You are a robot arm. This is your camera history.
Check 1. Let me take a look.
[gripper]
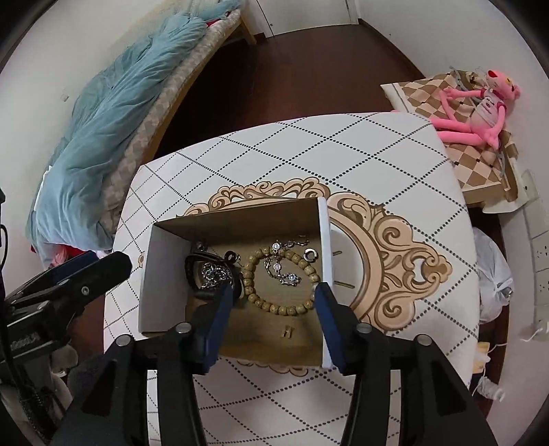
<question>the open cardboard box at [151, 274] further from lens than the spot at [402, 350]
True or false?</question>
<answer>true</answer>
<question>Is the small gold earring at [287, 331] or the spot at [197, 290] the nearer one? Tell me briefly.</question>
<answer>The small gold earring at [287, 331] is the nearer one.</answer>
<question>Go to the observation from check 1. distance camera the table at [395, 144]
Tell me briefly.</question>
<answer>21.6cm or so.</answer>
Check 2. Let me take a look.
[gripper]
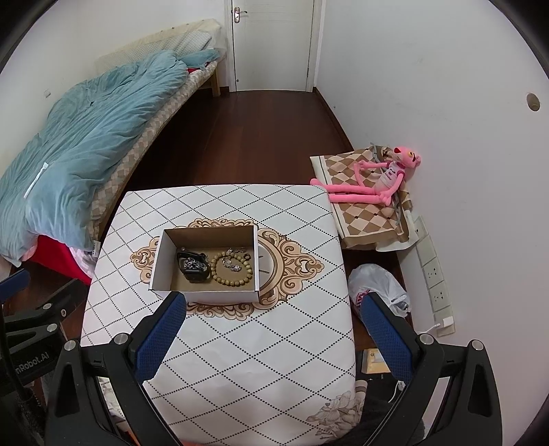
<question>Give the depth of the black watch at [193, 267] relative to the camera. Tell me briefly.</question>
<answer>The camera is 37.4cm from the black watch at [193, 267].</answer>
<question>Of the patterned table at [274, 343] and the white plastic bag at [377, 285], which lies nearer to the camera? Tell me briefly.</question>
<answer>The patterned table is in front.</answer>
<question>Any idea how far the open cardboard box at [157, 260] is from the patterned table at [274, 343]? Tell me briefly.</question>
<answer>About 24.6cm apart.</answer>
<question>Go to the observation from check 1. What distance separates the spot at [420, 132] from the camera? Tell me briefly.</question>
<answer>It's 20.8cm away.</answer>
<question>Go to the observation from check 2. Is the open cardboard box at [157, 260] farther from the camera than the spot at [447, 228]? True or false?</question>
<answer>false</answer>
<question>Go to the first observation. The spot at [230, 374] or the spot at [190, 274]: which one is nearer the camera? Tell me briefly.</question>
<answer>The spot at [230, 374], it seems.</answer>
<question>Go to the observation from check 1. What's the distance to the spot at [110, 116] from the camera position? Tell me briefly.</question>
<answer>The spot at [110, 116] sits about 39.5cm away.</answer>
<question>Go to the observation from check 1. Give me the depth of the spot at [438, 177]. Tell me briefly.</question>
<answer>Looks like 18.5cm.</answer>
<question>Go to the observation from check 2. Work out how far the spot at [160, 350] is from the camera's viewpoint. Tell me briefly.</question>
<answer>It's 7.4cm away.</answer>
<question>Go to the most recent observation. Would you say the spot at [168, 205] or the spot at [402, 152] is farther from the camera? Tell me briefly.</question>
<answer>The spot at [402, 152] is the more distant one.</answer>
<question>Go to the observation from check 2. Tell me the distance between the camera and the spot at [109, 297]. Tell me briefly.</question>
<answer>34.5cm, roughly.</answer>
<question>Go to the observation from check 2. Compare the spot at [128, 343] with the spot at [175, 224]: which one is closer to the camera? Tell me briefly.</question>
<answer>Looks like the spot at [128, 343].</answer>
